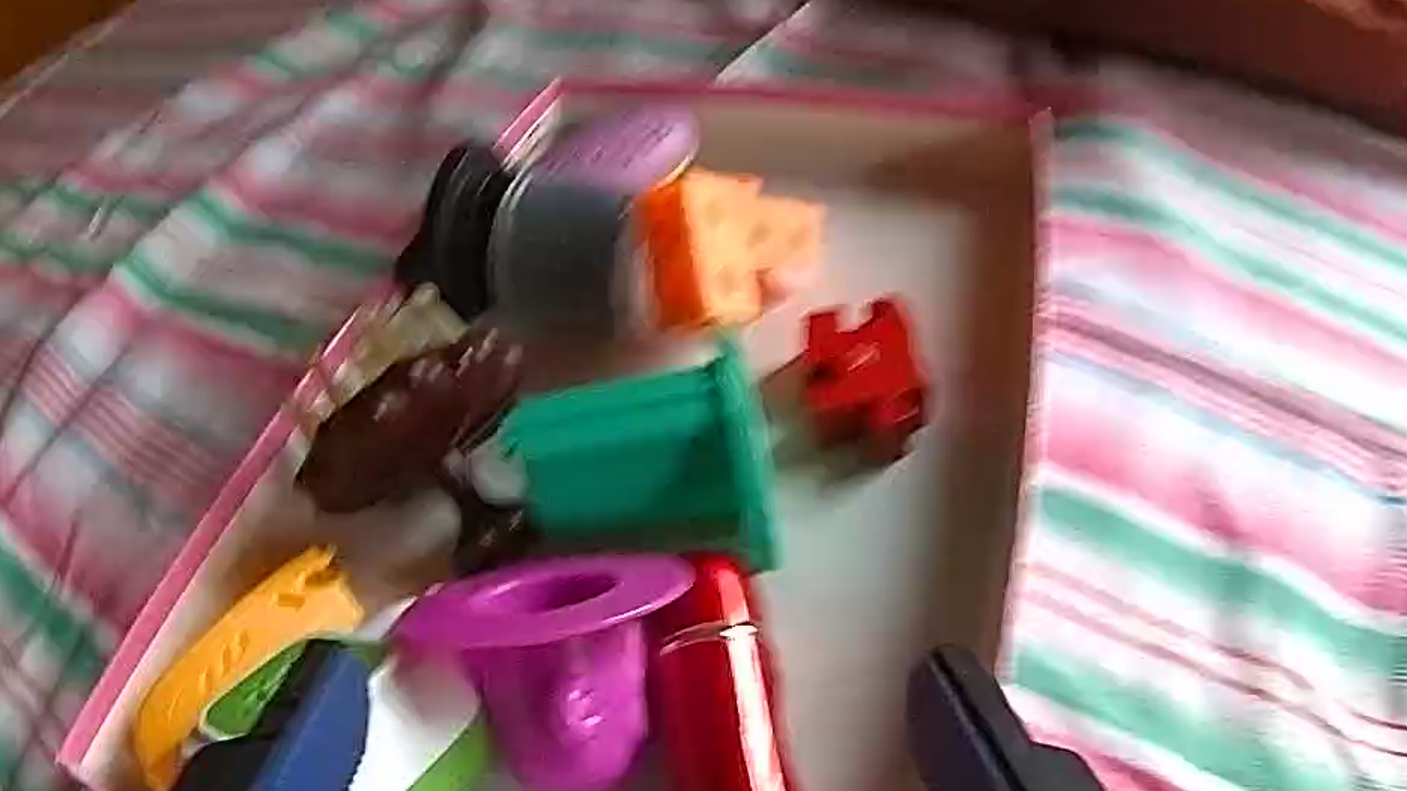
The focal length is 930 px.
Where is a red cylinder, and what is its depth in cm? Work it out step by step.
Position in the image: (731, 724)
Edges: (655, 738), (779, 712)
Size in pixels = sqrt((779 - 655)**2 + (738 - 712)**2) = 127 px
Real size ~ 2.4 cm
Depth = focal length * real size / size in pixels = 930 * 2.4 / 127 = 17.6 cm
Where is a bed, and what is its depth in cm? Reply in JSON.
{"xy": [1394, 483], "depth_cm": 20.0}
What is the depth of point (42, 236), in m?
0.434
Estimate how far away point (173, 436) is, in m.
0.296
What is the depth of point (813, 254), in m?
0.282
